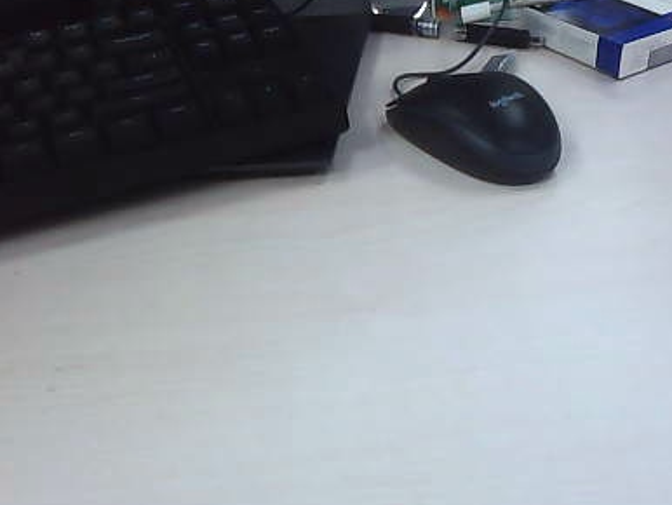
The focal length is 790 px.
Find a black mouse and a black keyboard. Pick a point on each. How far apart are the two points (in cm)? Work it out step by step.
Black mouse: at (483, 127), depth: about 39.1 cm
Black keyboard: at (58, 91), depth: about 40.4 cm
Difference across the image: about 21.6 cm
Depth difference = 40.4 - 39.1 = 1.3 cm
Straight-line distance = sqrt(difference across the image^2 + depth difference^2) = sqrt(21.6^2 + 1.3^2) = 21.6 cm
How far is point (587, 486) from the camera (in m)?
0.25
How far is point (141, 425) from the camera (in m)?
0.28
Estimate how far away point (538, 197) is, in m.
0.39
